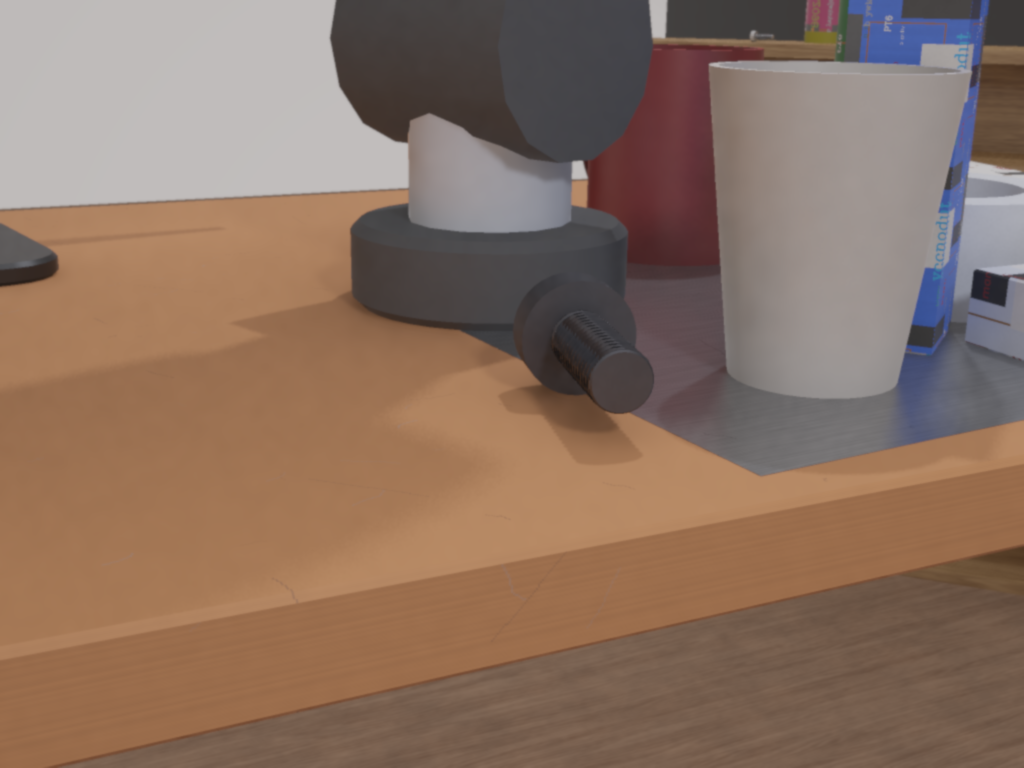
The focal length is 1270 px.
- the depth at the spot at pixel (935, 187) (cm)? Roughly is fine.
= 40
- distance from camera to the bolt at (583, 342) (cm)? Roughly is fine.
= 38
- At what distance from the camera does the cup at (827, 215) appear (cm)? Roughly is fine.
= 39
- Say which is more distant from the camera: the spot at pixel (926, 147) or the spot at pixel (796, 63).
= spot at pixel (796, 63)
- Next, the distance between the bolt at (583, 342) and the spot at pixel (861, 744). Use cm. Roughly is fine.
= 110
- I want the one farther from the camera, the spot at pixel (951, 133) or the spot at pixel (861, 744).
= spot at pixel (861, 744)
- The spot at pixel (915, 767) closer than 300 centimeters to the lens?
= Yep
- Can you measure the spot at pixel (796, 63) to the cup at (827, 215) (cm)? Roughly is fine.
= 8
